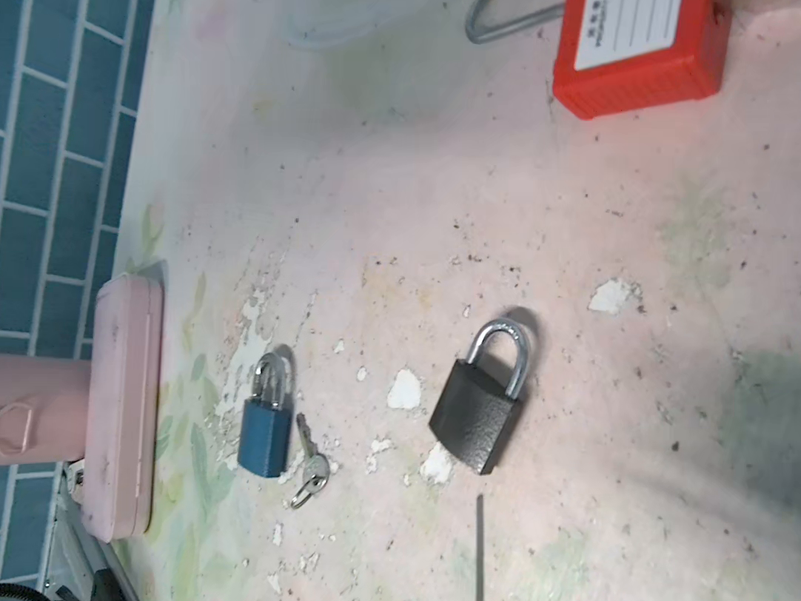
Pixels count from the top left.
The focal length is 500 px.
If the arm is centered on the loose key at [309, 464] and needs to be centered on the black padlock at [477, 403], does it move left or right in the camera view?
right
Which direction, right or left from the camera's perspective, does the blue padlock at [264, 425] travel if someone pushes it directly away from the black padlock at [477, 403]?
left
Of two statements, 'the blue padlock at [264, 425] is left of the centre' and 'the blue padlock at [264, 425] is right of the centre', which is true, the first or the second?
the first
